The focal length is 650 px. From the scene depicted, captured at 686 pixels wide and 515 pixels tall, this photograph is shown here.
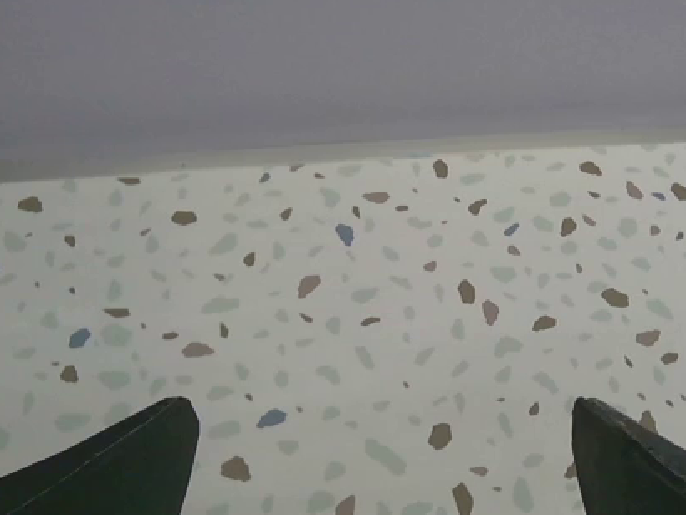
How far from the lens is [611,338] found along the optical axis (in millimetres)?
449

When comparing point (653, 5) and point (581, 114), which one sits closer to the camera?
point (653, 5)

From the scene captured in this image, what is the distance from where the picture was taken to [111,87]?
53.1cm

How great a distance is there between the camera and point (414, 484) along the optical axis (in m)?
0.40

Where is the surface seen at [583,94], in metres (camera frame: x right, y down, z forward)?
(0.209, -0.142, 0.558)

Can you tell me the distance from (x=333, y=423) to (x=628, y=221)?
0.942 ft

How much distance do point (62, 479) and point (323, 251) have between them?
0.40 metres

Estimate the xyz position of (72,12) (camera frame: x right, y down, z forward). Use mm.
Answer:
(-182, -166, 477)

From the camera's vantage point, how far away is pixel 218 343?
45.4cm

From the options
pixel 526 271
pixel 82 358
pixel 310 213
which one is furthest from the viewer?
pixel 310 213

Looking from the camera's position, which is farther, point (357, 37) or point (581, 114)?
point (581, 114)

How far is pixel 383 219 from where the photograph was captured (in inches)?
20.14

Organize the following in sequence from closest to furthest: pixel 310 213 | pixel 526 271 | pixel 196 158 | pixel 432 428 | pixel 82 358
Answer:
pixel 432 428
pixel 82 358
pixel 526 271
pixel 310 213
pixel 196 158

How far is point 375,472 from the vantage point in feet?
1.31

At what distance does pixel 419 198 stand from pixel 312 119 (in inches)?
4.63

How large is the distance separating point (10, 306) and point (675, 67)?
0.55m

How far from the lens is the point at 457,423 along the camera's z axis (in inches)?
16.40

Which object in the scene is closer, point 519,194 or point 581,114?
point 519,194

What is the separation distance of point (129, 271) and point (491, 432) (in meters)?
0.28

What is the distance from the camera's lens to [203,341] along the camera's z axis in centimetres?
45.5

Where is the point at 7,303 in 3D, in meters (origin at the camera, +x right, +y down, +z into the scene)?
(-0.230, 0.033, 0.475)

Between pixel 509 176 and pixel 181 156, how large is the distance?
26.8 cm

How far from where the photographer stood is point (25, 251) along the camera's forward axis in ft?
1.64
